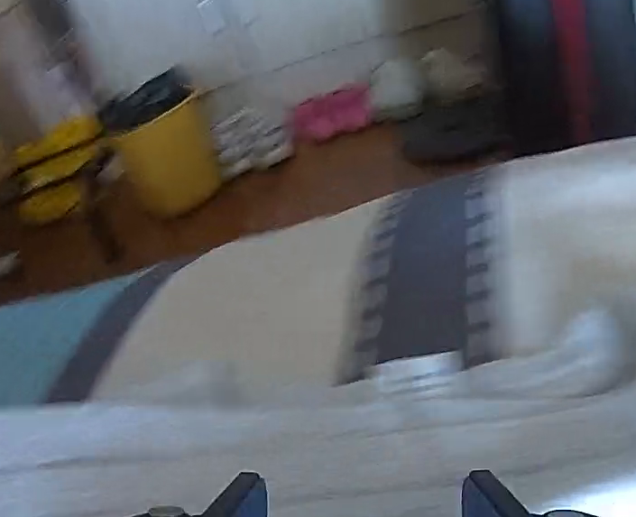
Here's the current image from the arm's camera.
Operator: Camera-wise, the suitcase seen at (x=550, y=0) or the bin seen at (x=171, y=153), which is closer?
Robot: The suitcase.
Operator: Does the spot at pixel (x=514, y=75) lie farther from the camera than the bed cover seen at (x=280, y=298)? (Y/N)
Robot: Y.
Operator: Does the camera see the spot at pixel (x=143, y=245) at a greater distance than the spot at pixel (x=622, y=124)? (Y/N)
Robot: Y.
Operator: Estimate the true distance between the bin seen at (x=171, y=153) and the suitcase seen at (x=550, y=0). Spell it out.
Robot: Eight hundred thirty-eight millimetres.
